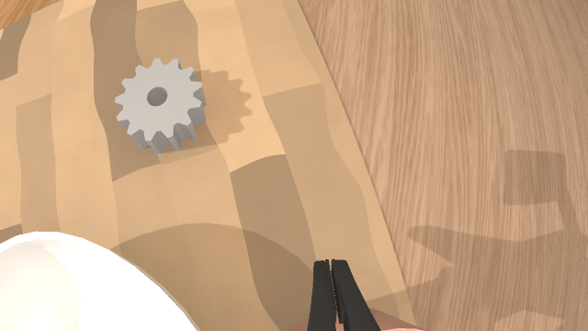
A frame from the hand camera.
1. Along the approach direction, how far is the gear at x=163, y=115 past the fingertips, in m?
approx. 0.050 m
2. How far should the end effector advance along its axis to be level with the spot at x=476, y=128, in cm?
approx. 10.7 cm
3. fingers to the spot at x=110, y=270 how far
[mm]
approx. 95 mm
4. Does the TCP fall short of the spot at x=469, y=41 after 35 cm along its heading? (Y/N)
N
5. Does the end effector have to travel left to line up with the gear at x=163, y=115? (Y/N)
Y
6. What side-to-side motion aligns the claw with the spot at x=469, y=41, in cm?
right: 13.5 cm
